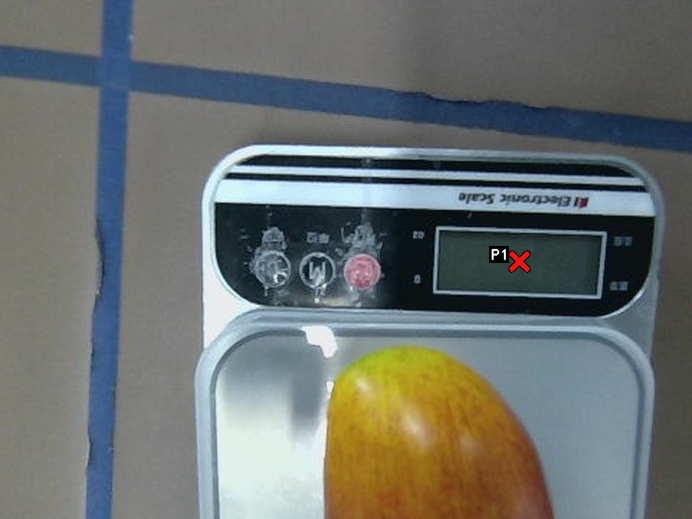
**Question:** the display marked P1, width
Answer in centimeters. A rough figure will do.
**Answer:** 2 cm

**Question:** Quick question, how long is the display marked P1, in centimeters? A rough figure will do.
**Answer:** 6 cm

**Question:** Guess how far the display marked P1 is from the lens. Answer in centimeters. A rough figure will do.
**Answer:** 22 cm

